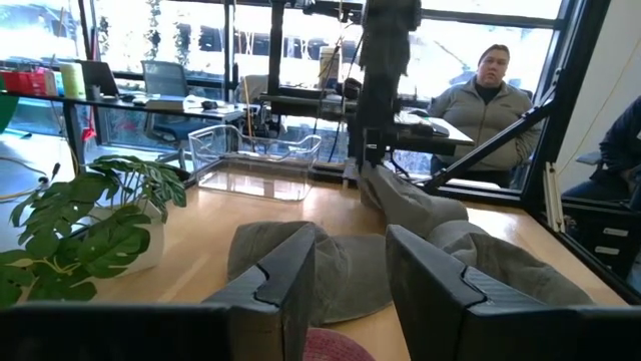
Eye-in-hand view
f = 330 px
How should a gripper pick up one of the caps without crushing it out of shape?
Pinch it gently by the edge of its brim and lift it slowly.

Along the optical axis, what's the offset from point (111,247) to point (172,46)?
Roughly 116.7 in farther from the camera.

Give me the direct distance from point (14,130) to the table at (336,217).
Close to 165.8 in.

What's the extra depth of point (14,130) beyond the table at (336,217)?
Approximately 105.7 in.

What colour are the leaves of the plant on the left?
Dark green

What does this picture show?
A robot workspace in a bright room with large windows, where grey-brown caps, a clear bin and a leafy plant sit on a wooden table while a person sits in the background.

